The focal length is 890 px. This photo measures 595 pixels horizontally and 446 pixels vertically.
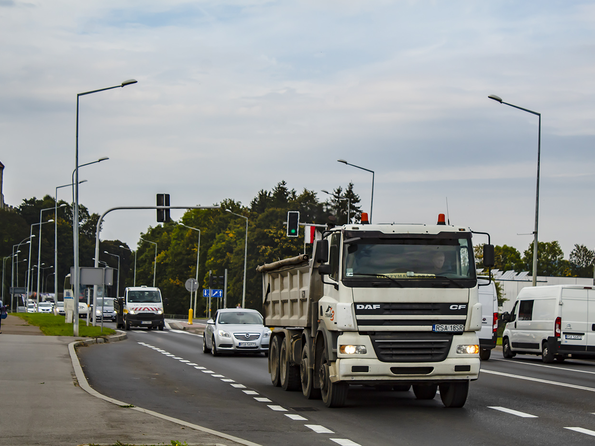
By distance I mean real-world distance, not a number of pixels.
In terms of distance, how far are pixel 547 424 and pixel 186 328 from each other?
4277 centimetres

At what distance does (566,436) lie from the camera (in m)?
10.0

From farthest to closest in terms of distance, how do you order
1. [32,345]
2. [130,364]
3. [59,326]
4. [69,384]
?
[59,326], [32,345], [130,364], [69,384]

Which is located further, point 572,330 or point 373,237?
point 572,330

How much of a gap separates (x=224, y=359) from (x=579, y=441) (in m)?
16.4

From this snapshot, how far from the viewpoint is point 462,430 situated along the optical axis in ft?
34.3

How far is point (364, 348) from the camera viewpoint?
12031mm

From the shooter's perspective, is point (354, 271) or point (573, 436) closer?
point (573, 436)

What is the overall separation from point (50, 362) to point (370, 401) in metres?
8.94

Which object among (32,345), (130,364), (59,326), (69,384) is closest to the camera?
(69,384)

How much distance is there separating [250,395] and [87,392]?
2709mm

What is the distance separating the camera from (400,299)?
1207cm

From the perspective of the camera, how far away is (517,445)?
30.7 ft

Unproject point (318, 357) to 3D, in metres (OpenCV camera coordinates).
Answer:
(0.32, 2.02, 13.31)

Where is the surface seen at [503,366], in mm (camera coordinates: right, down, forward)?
(5461, 3806, 23495)

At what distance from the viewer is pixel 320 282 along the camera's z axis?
13.7 metres

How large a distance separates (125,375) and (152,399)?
16.4ft

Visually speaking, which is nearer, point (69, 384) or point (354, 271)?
point (354, 271)

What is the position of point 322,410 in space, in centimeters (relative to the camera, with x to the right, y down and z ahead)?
(35, 265, 1252)

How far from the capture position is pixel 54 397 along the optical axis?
12824 mm

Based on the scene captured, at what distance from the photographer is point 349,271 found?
1226 cm

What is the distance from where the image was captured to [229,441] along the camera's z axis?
904cm

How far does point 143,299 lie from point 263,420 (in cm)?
3859
